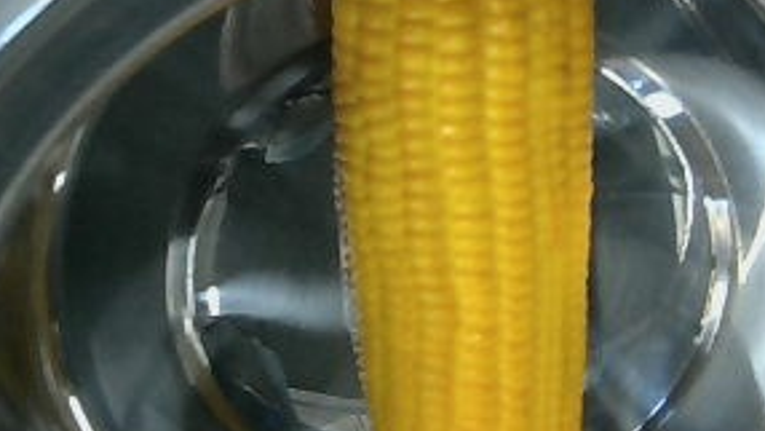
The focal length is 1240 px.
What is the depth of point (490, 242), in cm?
23.4
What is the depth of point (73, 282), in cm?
26.1
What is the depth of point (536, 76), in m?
0.23
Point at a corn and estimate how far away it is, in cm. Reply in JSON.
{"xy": [458, 17], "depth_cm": 22.1}
